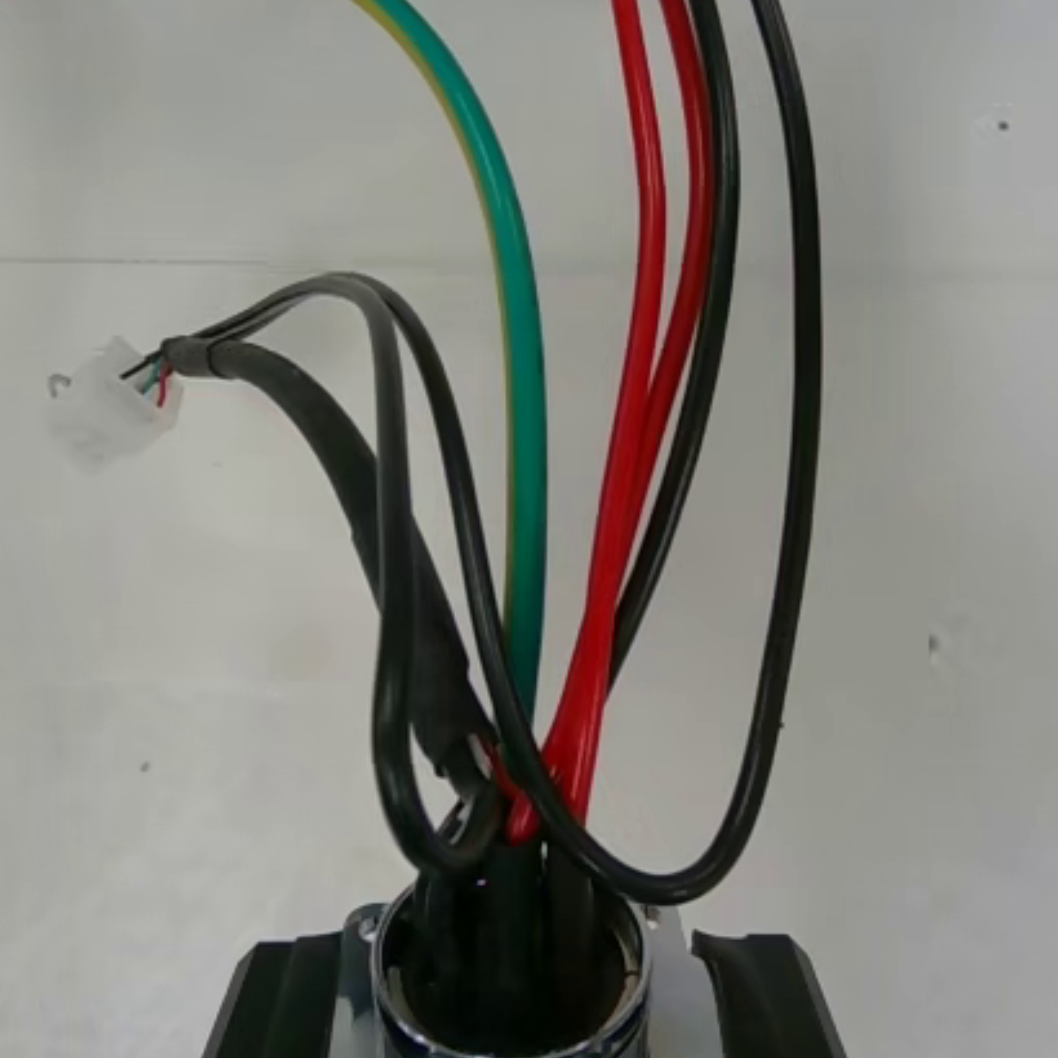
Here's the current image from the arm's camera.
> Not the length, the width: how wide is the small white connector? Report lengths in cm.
2.6 centimetres.
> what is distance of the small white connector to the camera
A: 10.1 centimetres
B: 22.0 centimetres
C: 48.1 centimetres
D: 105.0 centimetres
B
